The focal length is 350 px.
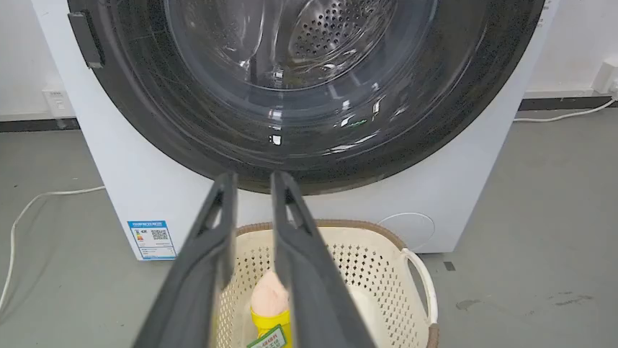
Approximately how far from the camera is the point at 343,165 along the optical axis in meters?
0.477

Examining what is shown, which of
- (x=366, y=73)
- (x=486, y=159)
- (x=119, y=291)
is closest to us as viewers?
(x=366, y=73)

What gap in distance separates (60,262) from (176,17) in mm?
597

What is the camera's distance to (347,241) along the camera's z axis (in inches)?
23.72

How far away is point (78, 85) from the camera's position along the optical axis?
0.410 metres

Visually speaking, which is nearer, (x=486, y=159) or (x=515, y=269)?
(x=486, y=159)

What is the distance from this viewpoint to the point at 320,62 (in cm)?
47.0

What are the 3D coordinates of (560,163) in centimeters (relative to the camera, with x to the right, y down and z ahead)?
(64.2, -2.8, 97.4)

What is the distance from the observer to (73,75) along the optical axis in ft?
1.315

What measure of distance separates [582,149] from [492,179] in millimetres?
311

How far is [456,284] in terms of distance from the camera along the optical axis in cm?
68.7

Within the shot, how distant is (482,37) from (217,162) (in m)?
0.341

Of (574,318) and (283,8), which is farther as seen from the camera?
(574,318)

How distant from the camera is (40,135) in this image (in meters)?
1.043

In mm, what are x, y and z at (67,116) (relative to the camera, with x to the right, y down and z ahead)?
(-766, -181, 1011)

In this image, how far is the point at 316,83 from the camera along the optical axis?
19.16 inches

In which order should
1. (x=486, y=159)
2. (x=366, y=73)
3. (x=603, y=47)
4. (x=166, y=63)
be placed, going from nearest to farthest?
(x=166, y=63) → (x=366, y=73) → (x=486, y=159) → (x=603, y=47)

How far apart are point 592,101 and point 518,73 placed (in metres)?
0.909

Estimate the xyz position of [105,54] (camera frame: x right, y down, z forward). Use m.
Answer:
(-0.230, -0.135, 0.364)

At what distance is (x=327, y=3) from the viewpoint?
426 mm

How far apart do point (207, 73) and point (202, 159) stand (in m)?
0.114

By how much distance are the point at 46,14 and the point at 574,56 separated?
1275mm
